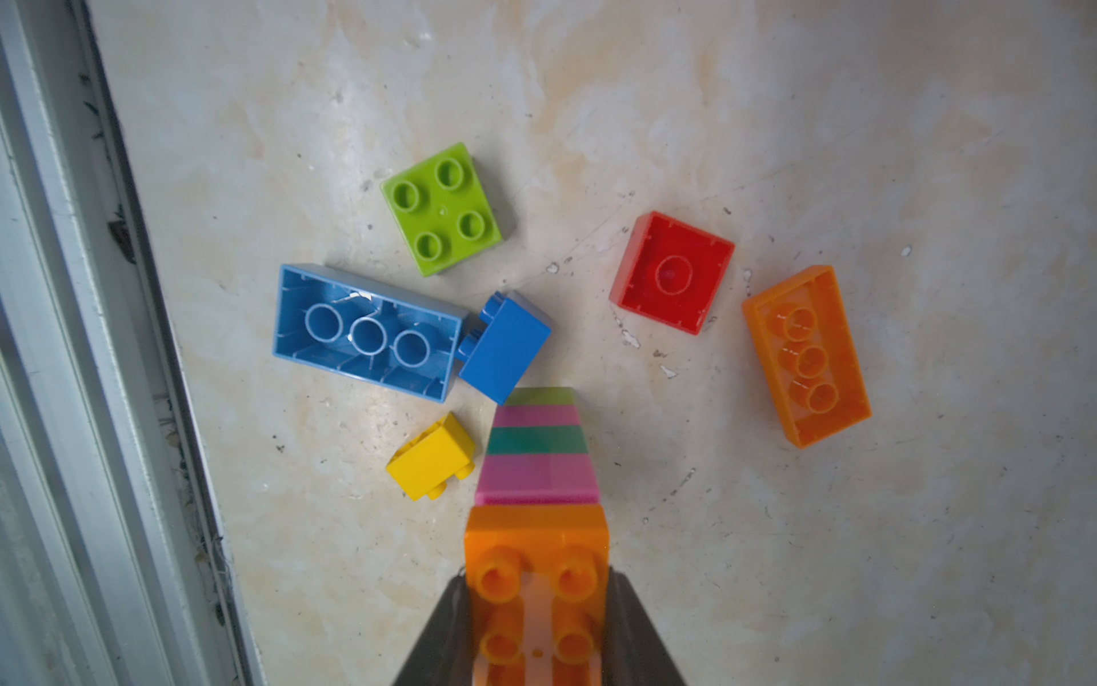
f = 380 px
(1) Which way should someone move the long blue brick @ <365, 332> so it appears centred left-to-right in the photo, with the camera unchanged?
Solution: right
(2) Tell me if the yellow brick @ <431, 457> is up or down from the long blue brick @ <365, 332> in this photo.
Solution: down
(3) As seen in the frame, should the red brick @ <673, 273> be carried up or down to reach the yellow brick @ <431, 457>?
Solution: down
